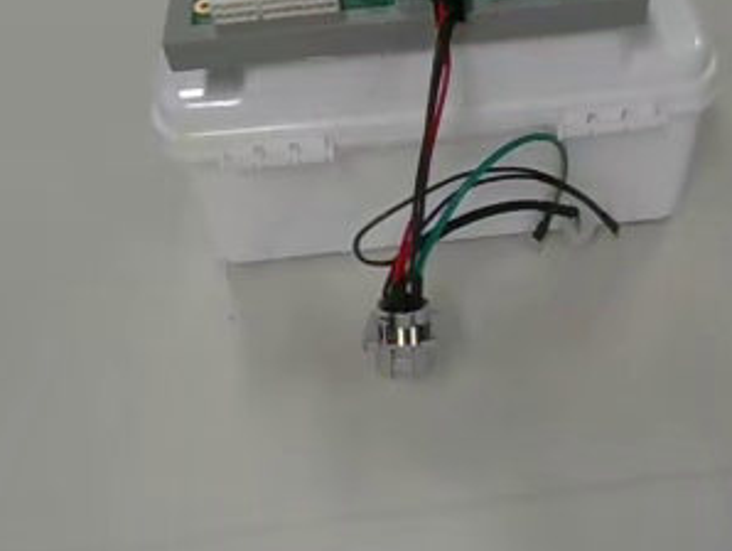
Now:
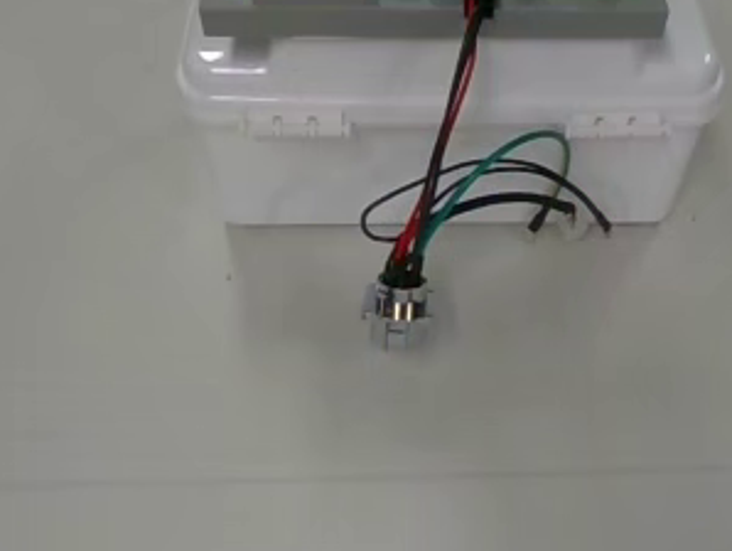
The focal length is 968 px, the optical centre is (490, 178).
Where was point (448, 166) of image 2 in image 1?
[437, 181]
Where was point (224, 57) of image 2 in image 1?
[199, 93]
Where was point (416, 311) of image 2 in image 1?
[420, 334]
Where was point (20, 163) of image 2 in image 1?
[11, 222]
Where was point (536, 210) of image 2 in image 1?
[539, 217]
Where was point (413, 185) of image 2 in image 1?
[404, 204]
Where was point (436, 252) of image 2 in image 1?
[435, 271]
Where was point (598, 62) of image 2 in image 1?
[582, 57]
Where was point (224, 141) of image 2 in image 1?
[207, 178]
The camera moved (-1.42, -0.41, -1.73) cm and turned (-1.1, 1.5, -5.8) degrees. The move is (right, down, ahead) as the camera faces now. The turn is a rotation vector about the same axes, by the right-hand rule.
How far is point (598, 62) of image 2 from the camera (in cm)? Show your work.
In image 1: (582, 57)
Lens distortion: small
Corrected for the turn = (582, 57) rotated by (1.1, -1.5, 5.8) degrees = (569, 47)
Parallax in x = 569 - 598 = -29 px
Pixels from centre = 569 - 490 = 79 px
Depth = (focal length × move right - pixels from centre × move ahead) / parallax = (968 × (-1.42) - 79 × (-1.73)) / (-29) = (-1374.56 - (-136.67)) / (-29) = -1237.89 / (-29) = 42.7 cm
